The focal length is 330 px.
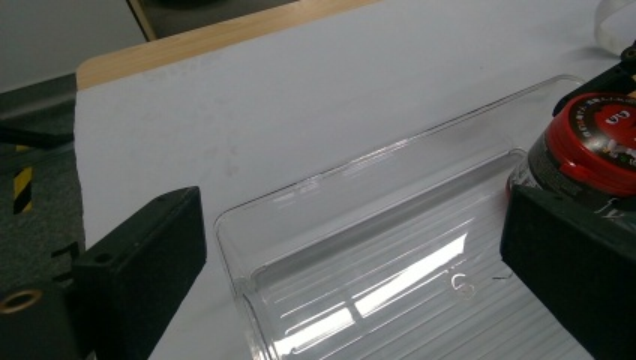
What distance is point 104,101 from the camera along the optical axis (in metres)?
0.337

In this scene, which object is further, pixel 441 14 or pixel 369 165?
pixel 441 14

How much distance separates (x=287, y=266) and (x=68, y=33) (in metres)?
1.374

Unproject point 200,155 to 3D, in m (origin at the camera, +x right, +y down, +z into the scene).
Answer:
(-0.104, -0.021, 0.290)

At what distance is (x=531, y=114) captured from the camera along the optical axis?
1.005ft

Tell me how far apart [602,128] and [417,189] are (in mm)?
119

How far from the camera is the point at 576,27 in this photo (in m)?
0.389

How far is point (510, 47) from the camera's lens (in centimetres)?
37.0

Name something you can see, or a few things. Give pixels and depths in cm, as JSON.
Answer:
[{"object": "red lid", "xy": [600, 143], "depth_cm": 16.8}]

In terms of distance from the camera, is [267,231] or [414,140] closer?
[267,231]

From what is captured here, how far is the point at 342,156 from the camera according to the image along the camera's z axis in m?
0.284

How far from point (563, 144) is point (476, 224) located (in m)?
0.083

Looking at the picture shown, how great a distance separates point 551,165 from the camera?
0.612ft

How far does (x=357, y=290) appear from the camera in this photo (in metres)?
0.216

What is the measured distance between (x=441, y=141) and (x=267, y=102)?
0.561ft

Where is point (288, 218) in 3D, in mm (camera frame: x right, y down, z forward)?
(-21, 30, 250)

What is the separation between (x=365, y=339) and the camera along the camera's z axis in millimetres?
199
